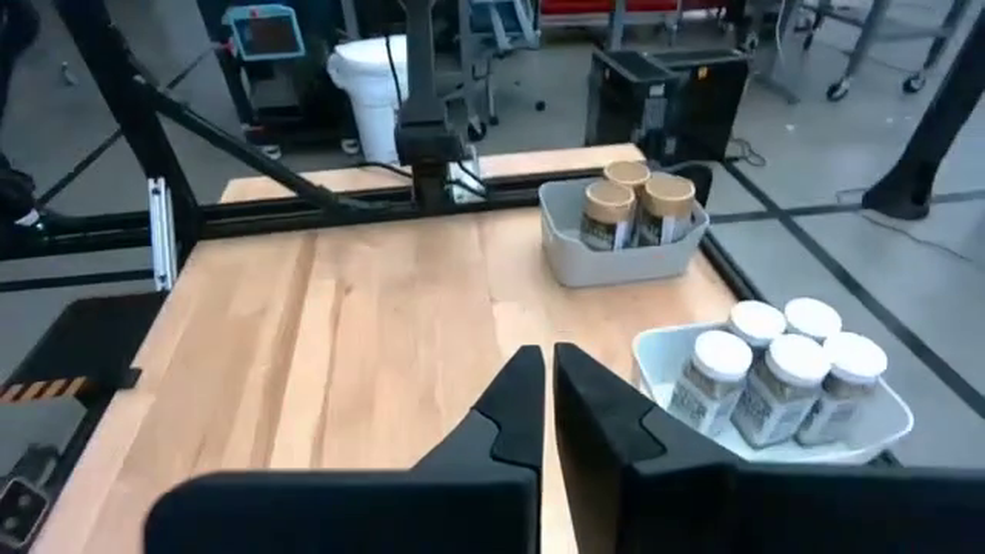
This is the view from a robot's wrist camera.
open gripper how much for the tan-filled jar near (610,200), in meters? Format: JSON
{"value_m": 0.057}
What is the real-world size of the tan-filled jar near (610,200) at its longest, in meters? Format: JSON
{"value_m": 0.080}
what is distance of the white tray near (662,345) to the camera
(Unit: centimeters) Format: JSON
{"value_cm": 47.9}
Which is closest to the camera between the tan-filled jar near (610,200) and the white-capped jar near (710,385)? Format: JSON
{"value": "white-capped jar"}
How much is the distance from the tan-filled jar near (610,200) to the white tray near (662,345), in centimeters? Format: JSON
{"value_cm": 19.5}
